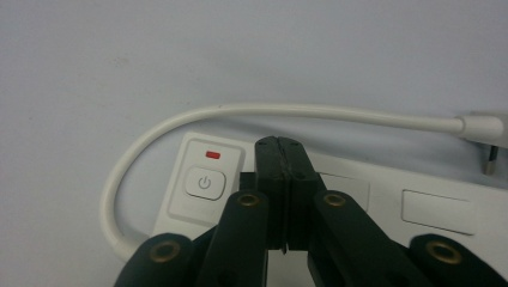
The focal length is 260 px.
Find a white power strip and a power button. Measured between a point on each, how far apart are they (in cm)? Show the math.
White power strip: at (431, 202), depth ≈ 11.3 cm
Power button: at (205, 182), depth ≈ 12.0 cm
Difference across the image ≈ 10.1 cm
Depth difference = 12.0 - 11.3 = 0.7 cm
Distance = sqrt(difference across the image^2 + depth difference^2) = sqrt(10.1^2 + 0.7^2) = 10.1 cm
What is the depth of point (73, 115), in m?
0.167
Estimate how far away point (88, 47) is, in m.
0.184
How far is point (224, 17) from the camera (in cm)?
18.6
